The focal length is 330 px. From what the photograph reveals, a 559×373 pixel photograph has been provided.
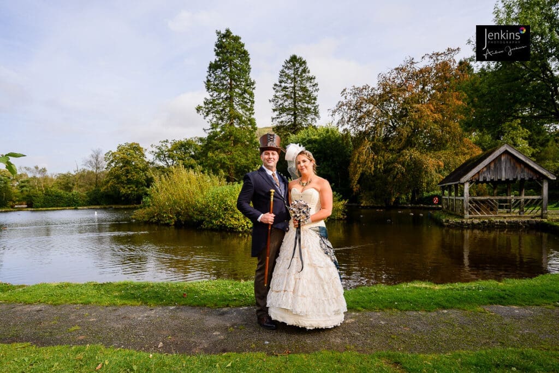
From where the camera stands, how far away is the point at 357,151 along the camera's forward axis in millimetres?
31719

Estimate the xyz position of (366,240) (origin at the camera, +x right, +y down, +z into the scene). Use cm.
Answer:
(429, 267, 1619)

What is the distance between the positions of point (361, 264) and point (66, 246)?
14.5m

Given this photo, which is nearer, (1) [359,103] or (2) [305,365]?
(2) [305,365]

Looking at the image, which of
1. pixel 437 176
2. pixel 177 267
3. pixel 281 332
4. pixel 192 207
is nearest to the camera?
pixel 281 332

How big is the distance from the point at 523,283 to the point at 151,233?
18.9 m

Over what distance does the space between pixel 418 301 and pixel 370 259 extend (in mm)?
6802

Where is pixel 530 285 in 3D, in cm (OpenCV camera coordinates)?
(493, 194, 641)

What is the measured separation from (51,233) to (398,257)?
844 inches

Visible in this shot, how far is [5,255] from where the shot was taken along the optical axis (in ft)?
47.4

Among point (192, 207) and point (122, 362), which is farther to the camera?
point (192, 207)

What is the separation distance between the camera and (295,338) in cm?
410

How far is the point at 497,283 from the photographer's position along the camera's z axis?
696cm

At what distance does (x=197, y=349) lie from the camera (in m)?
3.84

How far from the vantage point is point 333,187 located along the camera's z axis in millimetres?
39906

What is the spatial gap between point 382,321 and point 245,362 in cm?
214

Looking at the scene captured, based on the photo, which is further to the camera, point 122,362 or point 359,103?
point 359,103

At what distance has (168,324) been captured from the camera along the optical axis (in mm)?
4598

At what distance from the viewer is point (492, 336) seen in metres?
4.08

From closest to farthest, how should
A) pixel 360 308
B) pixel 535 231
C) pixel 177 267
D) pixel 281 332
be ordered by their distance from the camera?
1. pixel 281 332
2. pixel 360 308
3. pixel 177 267
4. pixel 535 231

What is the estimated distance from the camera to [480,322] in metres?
4.53

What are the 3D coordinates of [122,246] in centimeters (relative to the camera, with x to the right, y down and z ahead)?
(-777, 295, 1611)

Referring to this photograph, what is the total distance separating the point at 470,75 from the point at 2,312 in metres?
33.1
